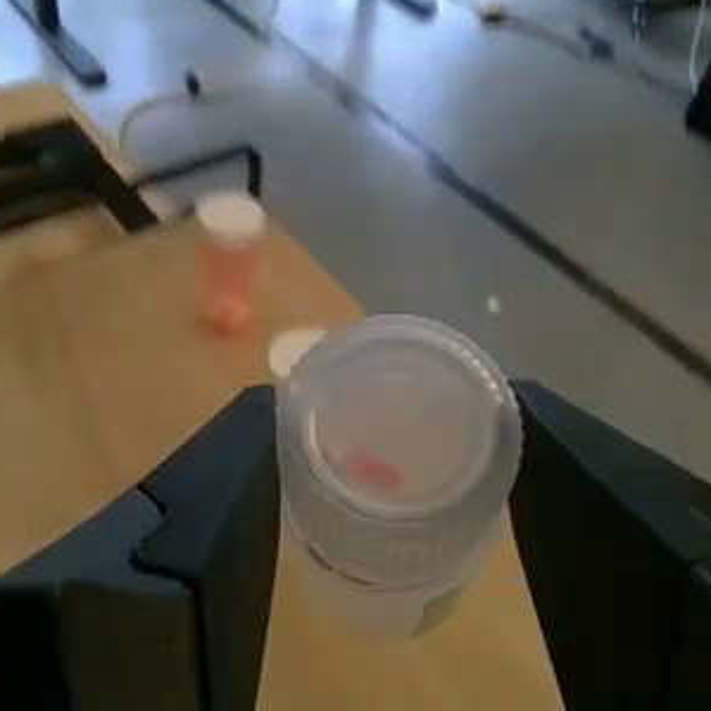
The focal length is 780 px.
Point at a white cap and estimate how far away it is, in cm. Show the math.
Pixel: (231, 215)
Endpoints: (198, 217), (262, 217)
Apparent size = 262 − 198 = 64 px
Actual size ≈ 2.5 cm
Distance = focal length × actual size / apparent size = 780 × 2.5 / 64 = 30.5 cm
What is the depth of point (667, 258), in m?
2.01
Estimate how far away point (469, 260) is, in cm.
192.8
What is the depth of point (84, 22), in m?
2.57
